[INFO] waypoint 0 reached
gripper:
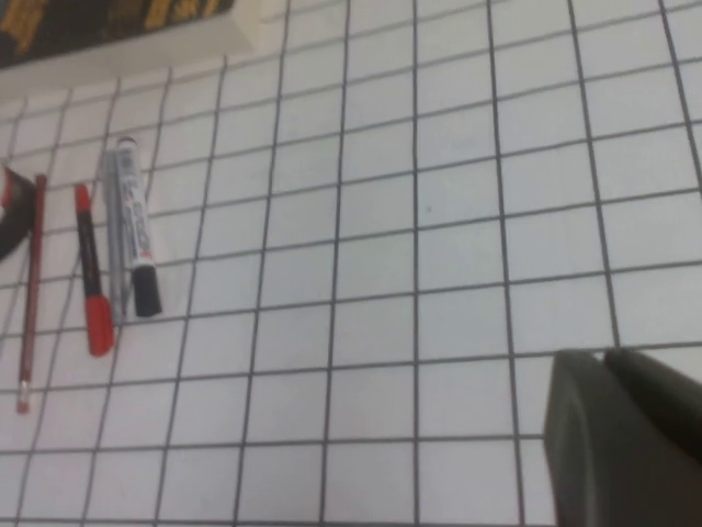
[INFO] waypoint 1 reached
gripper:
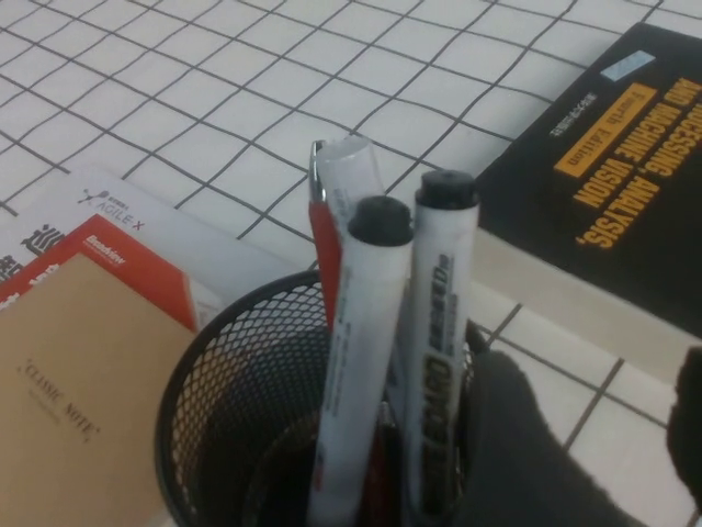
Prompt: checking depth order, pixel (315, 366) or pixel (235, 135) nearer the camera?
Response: Pixel (315, 366)

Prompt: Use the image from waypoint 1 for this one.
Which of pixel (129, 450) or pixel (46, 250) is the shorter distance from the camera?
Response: Pixel (129, 450)

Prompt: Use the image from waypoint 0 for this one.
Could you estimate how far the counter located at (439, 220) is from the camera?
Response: 38.0 cm

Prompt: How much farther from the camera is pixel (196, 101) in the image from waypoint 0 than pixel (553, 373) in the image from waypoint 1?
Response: 22.2 cm

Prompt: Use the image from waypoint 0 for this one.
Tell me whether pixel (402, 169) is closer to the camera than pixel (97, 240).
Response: Yes

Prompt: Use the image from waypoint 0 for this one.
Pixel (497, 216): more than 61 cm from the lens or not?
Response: No

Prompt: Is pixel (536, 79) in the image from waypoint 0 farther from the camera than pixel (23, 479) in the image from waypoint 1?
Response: Yes

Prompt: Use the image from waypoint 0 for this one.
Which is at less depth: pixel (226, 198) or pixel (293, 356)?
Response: Pixel (293, 356)

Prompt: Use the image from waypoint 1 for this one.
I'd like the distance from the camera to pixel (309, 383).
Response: 23.5 cm

